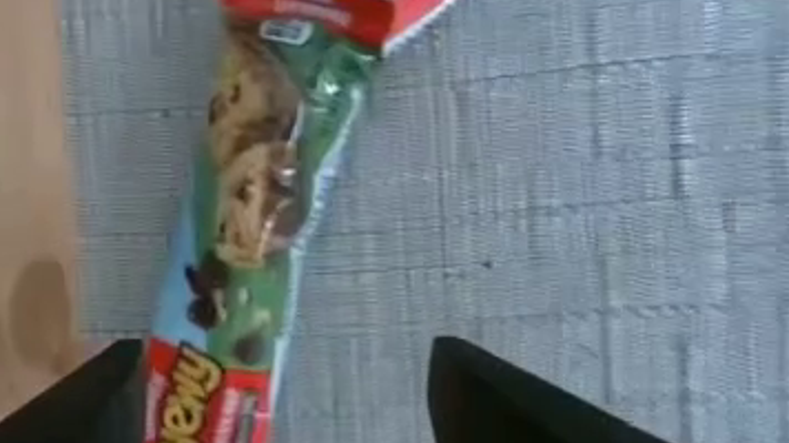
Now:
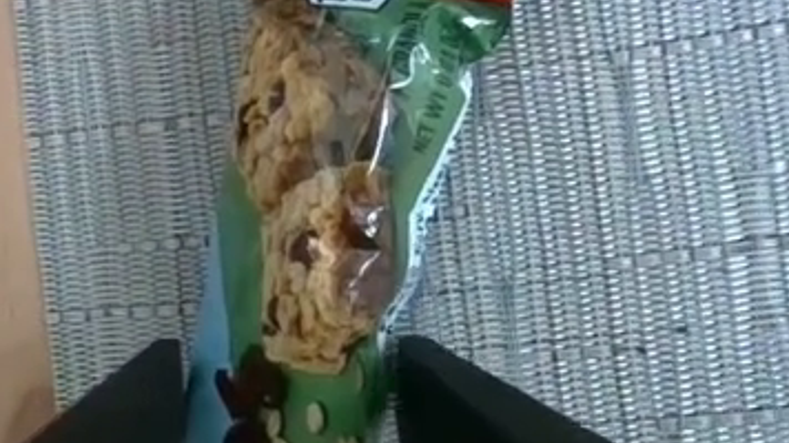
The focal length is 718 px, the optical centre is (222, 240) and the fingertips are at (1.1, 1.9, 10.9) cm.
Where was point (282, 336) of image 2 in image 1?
[228, 245]
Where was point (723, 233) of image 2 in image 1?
[516, 204]
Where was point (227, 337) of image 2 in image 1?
[193, 244]
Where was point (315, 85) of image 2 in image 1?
[259, 89]
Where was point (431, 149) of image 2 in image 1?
[328, 136]
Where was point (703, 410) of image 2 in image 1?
[496, 315]
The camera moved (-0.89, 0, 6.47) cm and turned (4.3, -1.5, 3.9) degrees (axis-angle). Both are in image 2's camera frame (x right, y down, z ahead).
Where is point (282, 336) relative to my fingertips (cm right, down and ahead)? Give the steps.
In image 1: (228, 245)
Lens distortion: small
Without the rotation = (228, 245) rotated by (-4.3, 1.5, -3.9) degrees = (249, 298)
Disparity in y = 298 - 336 = -38 px
Pixels from centre = 298 - 240 = 58 px
Depth = (focal length * move down - pixels from centre * move ahead) / disparity = (718 * 0 - 58 * 6.47) / (-38) = (0 - 375.26) / (-38) = -375.26 / (-38) = 9.9 cm
Right of the camera = (x - centre x) * depth / focal length = (282 - 222) * 9.9 / 718 = 0.8 cm
Down from the camera = (y - centre y) * depth / focal length = (336 - 240) * 9.9 / 718 = 1.3 cm
Offset = (right, down, depth) - fingertips = (0.8, 1.3, 9.9) - (1.1, 1.9, 10.9) = (-0.3, -0.6, -1.0) cm
Is that point where the fingertips would close? yes
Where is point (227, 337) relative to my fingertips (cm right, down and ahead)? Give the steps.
In image 1: (193, 244)
Lens distortion: small
Without the rotation = (193, 244) rotated by (-4.3, 1.5, -3.9) degrees = (214, 299)
Disparity in y = 299 - 337 = -38 px
Pixels from centre = 299 - 240 = 59 px
Depth = (focal length * move down - pixels from centre * move ahead) / disparity = (718 * 0 - 59 * 6.47) / (-38) = (0 - 381.73) / (-38) = -381.73 / (-38) = 10.0 cm
Right of the camera = (x - centre x) * depth / focal length = (227 - 222) * 10.0 / 718 = 0.1 cm
Down from the camera = (y - centre y) * depth / focal length = (337 - 240) * 10.0 / 718 = 1.4 cm
Offset = (right, down, depth) - fingertips = (0.1, 1.4, 10.0) - (1.1, 1.9, 10.9) = (-1.0, -0.5, -0.9) cm
Is that point where the fingertips would close? yes
